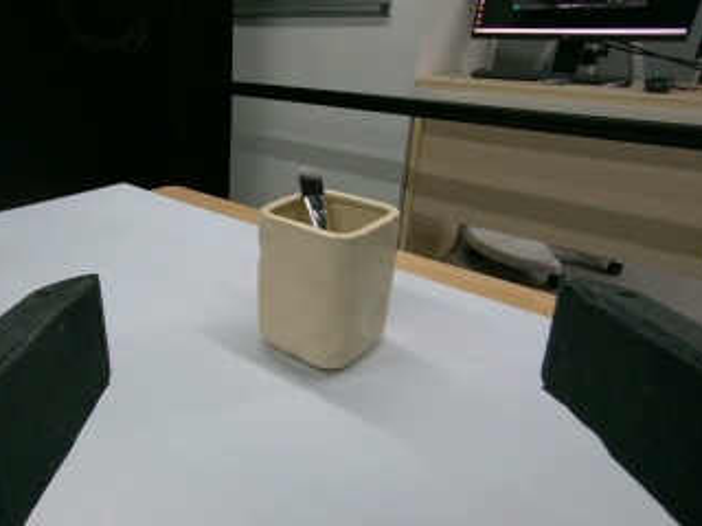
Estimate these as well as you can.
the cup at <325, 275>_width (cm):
9.3
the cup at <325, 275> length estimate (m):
0.134
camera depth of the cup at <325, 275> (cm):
29.9
